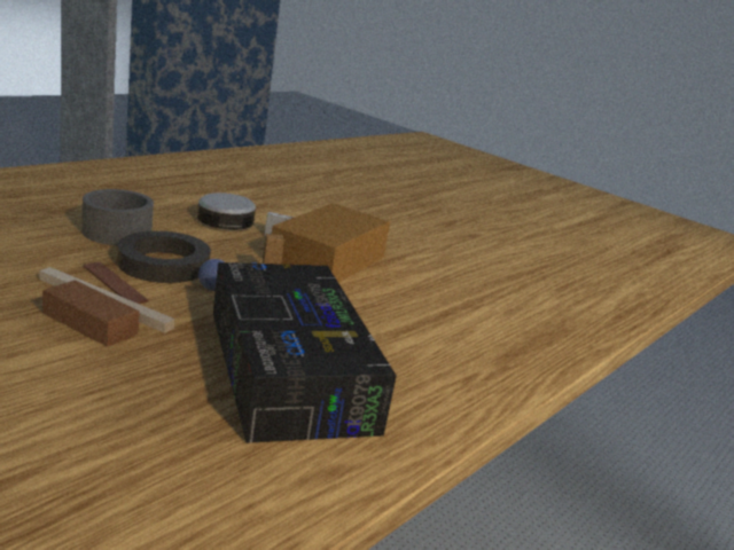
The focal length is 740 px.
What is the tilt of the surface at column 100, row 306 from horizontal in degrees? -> 0 deg
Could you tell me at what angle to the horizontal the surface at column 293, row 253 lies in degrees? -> 90 deg
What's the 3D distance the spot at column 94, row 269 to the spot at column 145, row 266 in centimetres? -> 6 centimetres
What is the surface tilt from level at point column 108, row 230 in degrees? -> 90 deg
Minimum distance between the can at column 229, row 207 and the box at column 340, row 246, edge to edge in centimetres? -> 9 centimetres
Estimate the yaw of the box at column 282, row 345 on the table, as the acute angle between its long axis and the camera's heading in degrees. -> 22 deg
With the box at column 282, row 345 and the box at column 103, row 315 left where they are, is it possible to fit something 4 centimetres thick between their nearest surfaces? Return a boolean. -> true
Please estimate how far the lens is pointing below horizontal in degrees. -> 23 deg
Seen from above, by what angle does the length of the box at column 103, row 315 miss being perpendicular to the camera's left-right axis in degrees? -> 63 deg
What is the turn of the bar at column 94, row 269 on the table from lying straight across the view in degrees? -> 45 deg
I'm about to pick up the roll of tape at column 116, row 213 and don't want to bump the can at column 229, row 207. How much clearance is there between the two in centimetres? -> 8 centimetres
